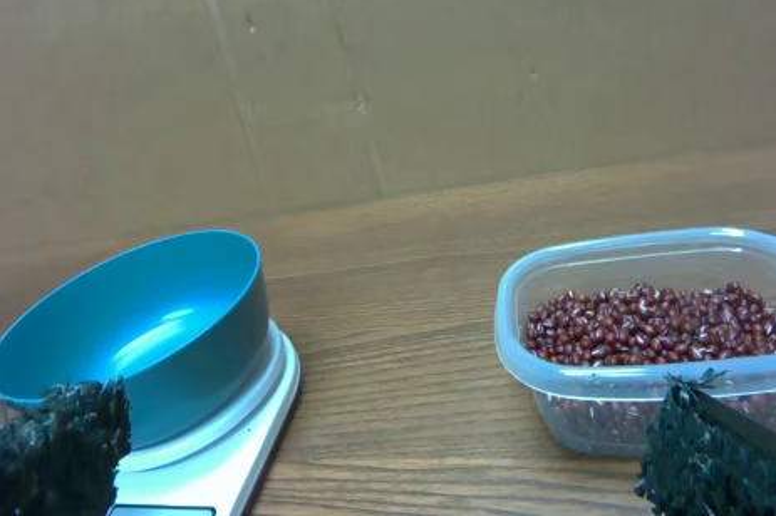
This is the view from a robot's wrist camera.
Left or right of the claw is the white scale at (186, 476)?
Answer:
left
Would the gripper still be short of the white scale at (186, 476) after advancing 30 centimeters in the direction it points? Return a boolean.
Answer:
false
Robot, is the bowl at (156, 320) under 55 centimeters from your finger tips? Return a boolean.
Answer:
true
